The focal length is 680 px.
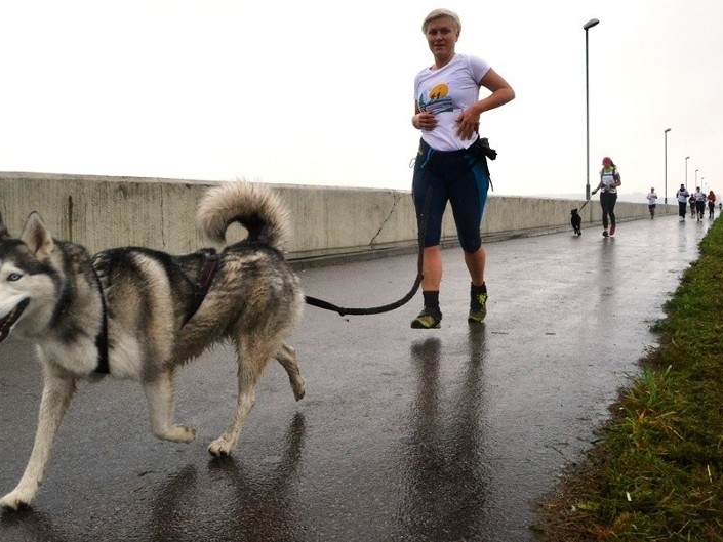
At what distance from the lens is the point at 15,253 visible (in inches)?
97.6

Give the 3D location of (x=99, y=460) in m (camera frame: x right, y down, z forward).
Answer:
(-1.14, 0.83, 2.95)

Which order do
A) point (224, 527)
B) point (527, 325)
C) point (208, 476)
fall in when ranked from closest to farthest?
point (224, 527) < point (208, 476) < point (527, 325)

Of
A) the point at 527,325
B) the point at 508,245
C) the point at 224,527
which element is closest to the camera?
the point at 224,527

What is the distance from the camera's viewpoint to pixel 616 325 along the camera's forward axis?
5936 millimetres

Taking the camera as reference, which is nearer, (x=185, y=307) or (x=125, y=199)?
(x=185, y=307)

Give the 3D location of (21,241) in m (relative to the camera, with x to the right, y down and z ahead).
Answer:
(-1.28, -0.11, 2.52)

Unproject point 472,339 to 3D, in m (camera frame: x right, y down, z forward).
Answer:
(0.89, 0.55, 5.44)

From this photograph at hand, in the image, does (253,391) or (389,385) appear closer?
(253,391)

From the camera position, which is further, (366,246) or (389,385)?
(366,246)

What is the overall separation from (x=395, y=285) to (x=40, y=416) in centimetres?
647

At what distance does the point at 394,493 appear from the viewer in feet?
8.56

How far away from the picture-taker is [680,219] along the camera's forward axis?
127 feet

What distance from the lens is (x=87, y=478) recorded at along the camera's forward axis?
2759 mm

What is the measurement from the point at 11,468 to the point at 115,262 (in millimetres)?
995

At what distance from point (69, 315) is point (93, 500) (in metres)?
0.71

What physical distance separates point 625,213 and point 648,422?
4348 cm

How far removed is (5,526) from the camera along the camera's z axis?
238 cm

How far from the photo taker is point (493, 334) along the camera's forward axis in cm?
563

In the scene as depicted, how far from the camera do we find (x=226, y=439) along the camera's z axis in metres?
3.04

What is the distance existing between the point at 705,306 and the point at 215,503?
5.27m

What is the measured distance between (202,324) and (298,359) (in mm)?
1813

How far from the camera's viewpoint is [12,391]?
159 inches
